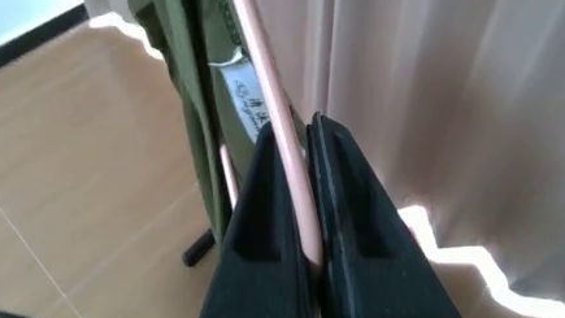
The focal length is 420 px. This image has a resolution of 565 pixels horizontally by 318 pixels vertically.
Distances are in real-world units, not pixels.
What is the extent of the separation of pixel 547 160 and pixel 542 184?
8.1 centimetres

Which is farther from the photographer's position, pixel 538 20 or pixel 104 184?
pixel 104 184

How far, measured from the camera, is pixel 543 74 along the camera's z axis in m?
0.670

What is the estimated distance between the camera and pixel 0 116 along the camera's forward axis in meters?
1.432

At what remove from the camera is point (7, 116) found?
1.429m

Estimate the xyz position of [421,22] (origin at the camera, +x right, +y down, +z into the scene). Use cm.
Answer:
(23.8, -23.4, 71.7)

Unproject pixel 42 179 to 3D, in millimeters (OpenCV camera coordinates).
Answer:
(-741, 65, 1271)

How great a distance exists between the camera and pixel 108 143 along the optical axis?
132.4 cm

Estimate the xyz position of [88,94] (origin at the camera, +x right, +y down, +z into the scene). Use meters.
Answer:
(-0.681, -0.228, 1.449)

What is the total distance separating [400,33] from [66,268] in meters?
1.013

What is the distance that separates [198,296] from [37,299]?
426mm

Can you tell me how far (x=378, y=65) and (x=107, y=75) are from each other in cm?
105.0

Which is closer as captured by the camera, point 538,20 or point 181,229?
point 538,20

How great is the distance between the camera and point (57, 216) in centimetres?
119.9

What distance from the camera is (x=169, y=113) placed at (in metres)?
1.368

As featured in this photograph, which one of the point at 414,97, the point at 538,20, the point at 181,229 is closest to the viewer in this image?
the point at 538,20

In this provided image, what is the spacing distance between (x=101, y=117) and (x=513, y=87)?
3.948 feet

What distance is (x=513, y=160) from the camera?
0.844m

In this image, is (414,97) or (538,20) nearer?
(538,20)

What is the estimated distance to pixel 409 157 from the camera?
1.009 metres

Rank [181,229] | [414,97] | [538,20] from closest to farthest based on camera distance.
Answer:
1. [538,20]
2. [414,97]
3. [181,229]

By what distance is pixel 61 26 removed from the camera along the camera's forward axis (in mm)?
1669

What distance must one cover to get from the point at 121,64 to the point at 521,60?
51.31 inches
